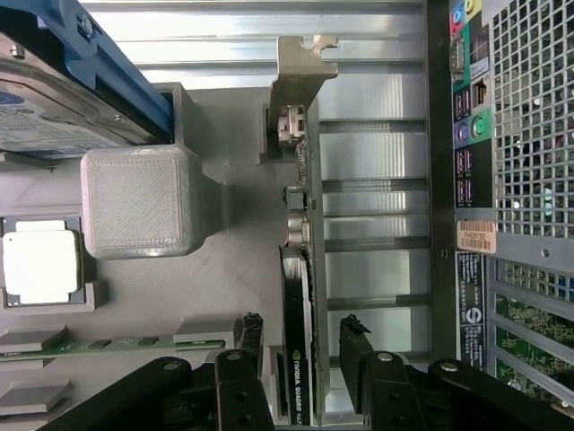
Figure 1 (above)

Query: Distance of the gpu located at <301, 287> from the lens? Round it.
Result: Maybe 15 centimetres.
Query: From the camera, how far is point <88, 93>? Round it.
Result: Approximately 11 centimetres.
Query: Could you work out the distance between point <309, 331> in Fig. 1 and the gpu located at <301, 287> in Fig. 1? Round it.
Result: About 2 centimetres, straight-line.
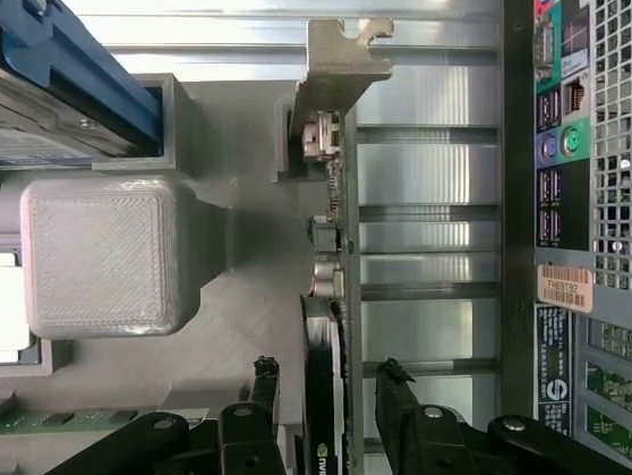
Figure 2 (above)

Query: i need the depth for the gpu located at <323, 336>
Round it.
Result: 15 centimetres or so.
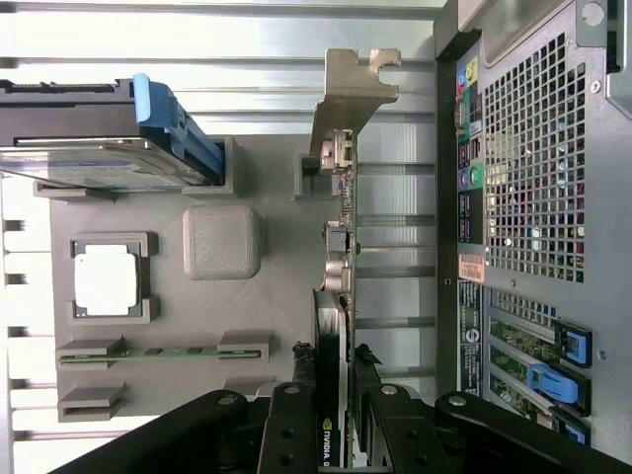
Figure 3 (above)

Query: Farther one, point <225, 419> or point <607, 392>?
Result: I'd go with point <607, 392>.
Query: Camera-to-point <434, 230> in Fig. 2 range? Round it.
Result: About 23 centimetres.
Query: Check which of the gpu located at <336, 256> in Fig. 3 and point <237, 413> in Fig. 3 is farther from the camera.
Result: The gpu located at <336, 256> in Fig. 3 is further.
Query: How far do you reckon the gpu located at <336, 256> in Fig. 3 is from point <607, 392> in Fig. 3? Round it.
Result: Around 12 centimetres, point to point.
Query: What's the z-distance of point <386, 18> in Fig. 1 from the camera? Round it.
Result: The camera is 23 centimetres from point <386, 18> in Fig. 1.
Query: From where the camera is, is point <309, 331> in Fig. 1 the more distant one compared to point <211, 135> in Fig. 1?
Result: nope
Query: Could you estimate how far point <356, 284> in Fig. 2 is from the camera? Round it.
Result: About 22 centimetres.
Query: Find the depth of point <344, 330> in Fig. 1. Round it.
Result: About 14 centimetres.
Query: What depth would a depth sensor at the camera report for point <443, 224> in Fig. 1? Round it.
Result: Depth: 22 centimetres.
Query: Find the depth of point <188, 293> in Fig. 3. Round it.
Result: Roughly 29 centimetres from the viewpoint.
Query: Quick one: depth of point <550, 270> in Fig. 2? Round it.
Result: Point <550, 270> in Fig. 2 sits about 20 centimetres away.
